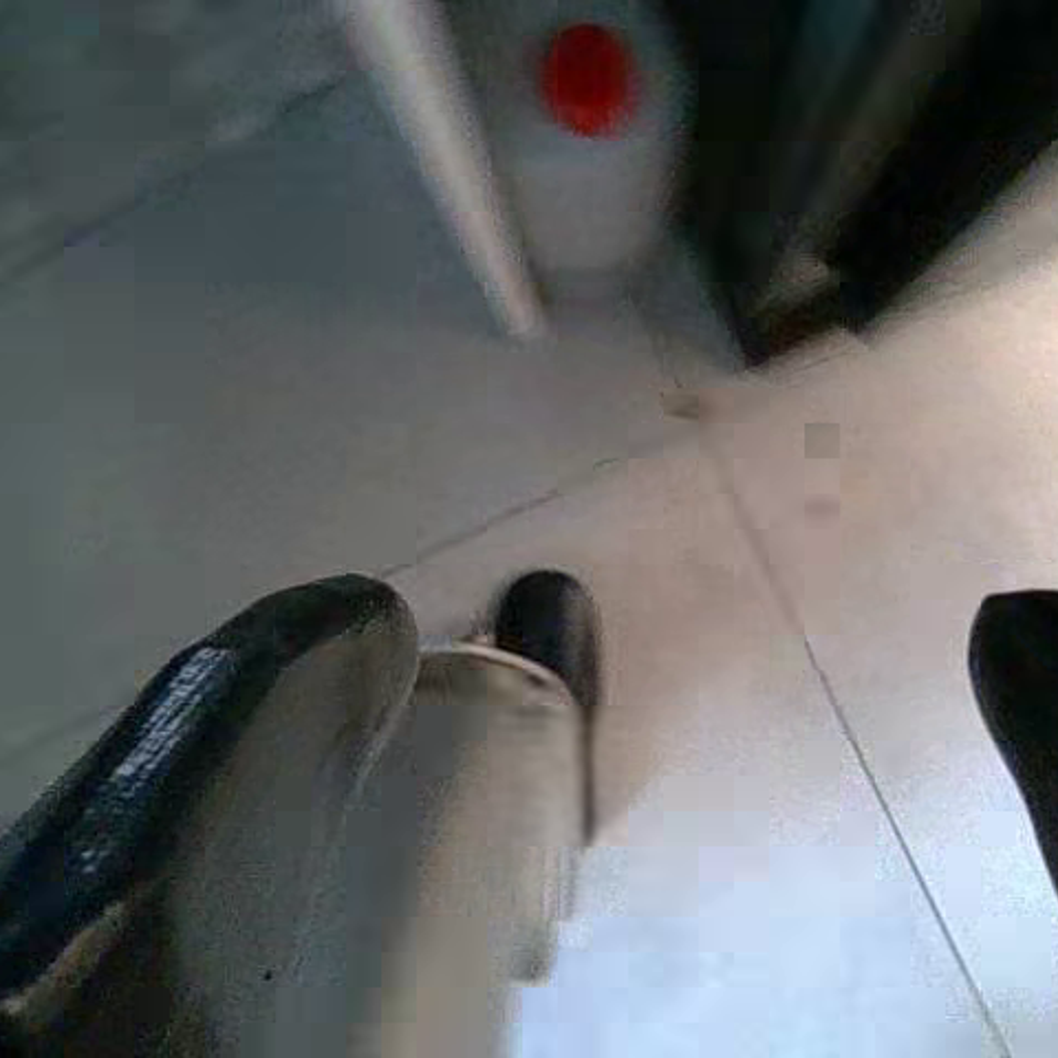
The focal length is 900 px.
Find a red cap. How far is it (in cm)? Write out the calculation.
Pixel: (587, 71)
Endpoints: (541, 80), (633, 80)
Apparent size = 633 − 541 = 92 px
Actual size ≈ 4.1 cm
Distance = focal length × actual size ÷ apparent size = 900 × 4.1 ÷ 92 = 40.1 cm
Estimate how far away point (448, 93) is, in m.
0.303
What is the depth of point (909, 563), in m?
0.614
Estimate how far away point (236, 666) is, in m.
0.072
